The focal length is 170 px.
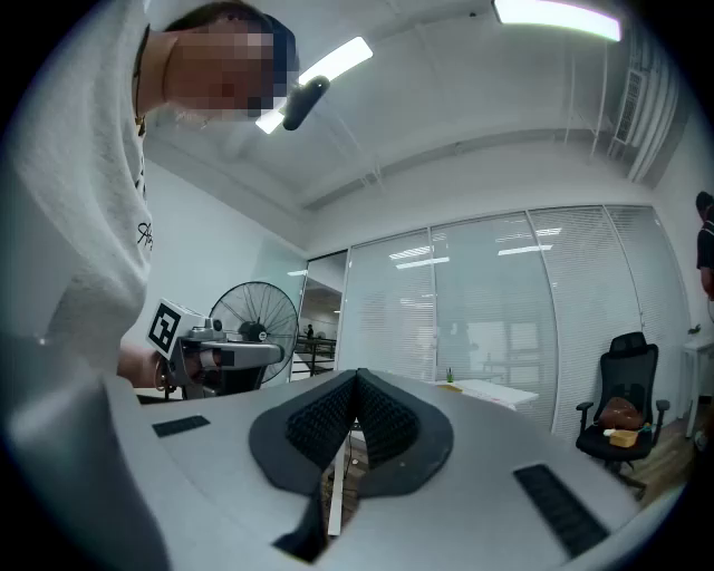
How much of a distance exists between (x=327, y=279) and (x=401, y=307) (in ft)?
4.139

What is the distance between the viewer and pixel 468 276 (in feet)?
4.704

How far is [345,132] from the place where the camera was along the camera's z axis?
5.627 ft

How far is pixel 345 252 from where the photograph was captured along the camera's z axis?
2431 millimetres

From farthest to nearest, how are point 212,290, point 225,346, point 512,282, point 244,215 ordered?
1. point 244,215
2. point 212,290
3. point 512,282
4. point 225,346

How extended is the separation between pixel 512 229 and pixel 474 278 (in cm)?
67.8

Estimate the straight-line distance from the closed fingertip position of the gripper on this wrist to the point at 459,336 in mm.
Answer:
1552

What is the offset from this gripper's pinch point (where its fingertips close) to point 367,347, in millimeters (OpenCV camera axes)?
(89, 605, 1661)

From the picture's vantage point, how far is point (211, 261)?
1.522 meters

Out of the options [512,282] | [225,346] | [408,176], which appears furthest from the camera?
[408,176]

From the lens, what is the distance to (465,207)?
160.8cm

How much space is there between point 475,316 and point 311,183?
118.28 inches

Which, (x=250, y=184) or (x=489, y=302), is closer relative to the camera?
(x=489, y=302)

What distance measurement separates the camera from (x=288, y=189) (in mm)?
2624

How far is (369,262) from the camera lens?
2.108 meters

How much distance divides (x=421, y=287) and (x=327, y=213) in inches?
87.75

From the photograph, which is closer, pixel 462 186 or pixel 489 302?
pixel 489 302

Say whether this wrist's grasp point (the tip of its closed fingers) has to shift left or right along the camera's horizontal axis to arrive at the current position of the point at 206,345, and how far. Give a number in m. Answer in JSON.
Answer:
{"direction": "left", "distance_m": 0.199}

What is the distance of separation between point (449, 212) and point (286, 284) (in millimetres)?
2379

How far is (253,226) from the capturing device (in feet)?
6.599

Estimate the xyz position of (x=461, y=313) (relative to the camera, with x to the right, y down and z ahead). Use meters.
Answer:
(0.912, 0.244, 1.376)

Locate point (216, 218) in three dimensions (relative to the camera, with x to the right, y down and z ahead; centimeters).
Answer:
(-171.0, -82.6, 157.4)

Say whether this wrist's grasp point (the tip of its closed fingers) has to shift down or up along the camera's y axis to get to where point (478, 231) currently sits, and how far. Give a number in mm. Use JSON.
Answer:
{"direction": "up", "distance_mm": 627}

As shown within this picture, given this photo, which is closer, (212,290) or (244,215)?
(212,290)

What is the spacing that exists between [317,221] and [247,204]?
4.281ft

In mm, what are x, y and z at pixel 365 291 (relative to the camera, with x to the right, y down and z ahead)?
(64, 57, 2006)

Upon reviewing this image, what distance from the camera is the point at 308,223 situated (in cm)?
300.2
